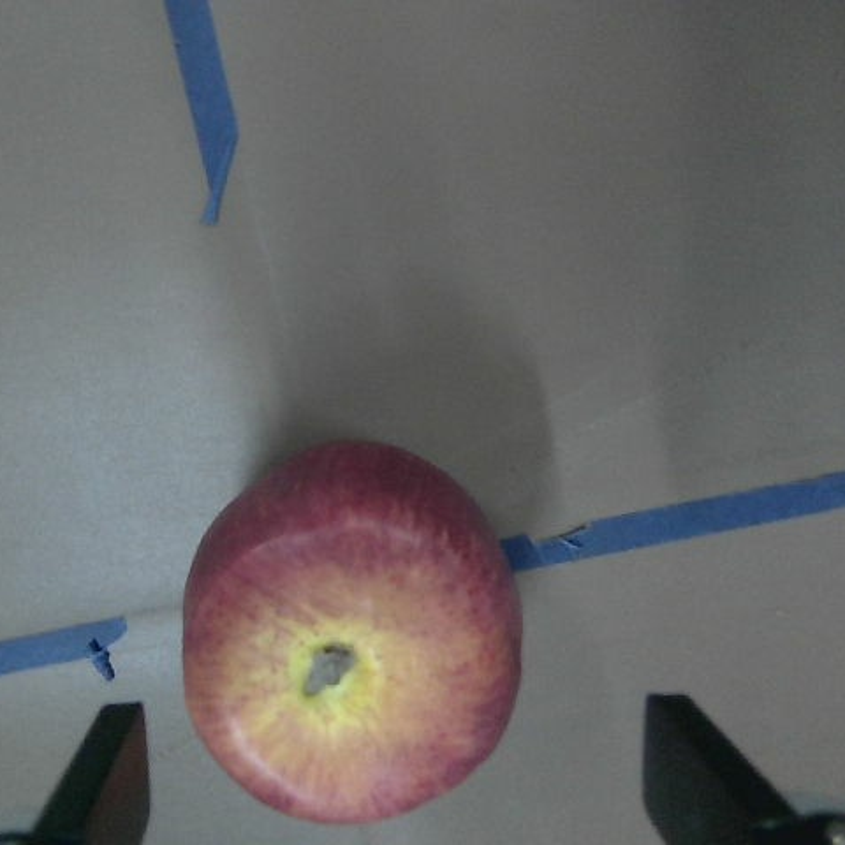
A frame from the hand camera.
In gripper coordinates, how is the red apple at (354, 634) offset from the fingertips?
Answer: left by 7 millimeters; up by 19 millimeters; back by 7 millimeters
